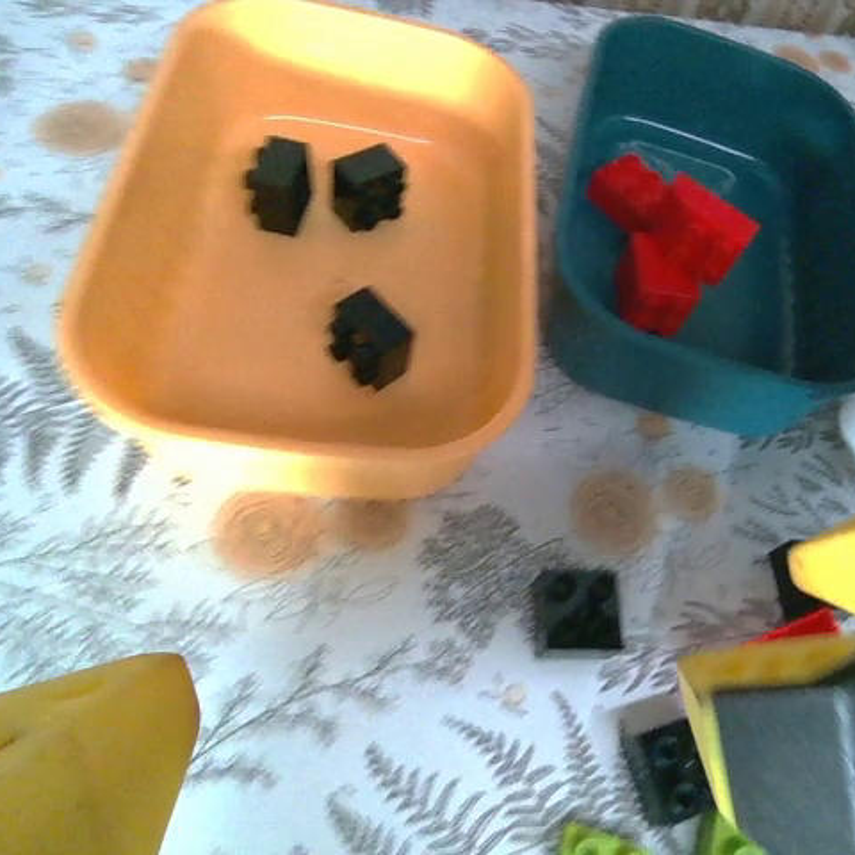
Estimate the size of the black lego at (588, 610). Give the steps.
Physical size: about 3.4 cm
Edges: (532, 614), (619, 608)
Size in the image = sqrt((619 - 532)^2 + (614 - 608)^2) = 87 px
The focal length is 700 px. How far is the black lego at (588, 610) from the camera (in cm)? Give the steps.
Depth = focal length * physical size / size in the image = 700 * 3.4 / 87 = 27.4 cm
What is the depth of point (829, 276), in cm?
37.5
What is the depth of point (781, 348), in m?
0.39
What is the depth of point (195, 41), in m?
0.31
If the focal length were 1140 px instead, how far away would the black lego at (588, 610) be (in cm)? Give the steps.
Depth = focal length * physical size / size in the image = 1140 * 3.4 / 87 = 44.6 cm
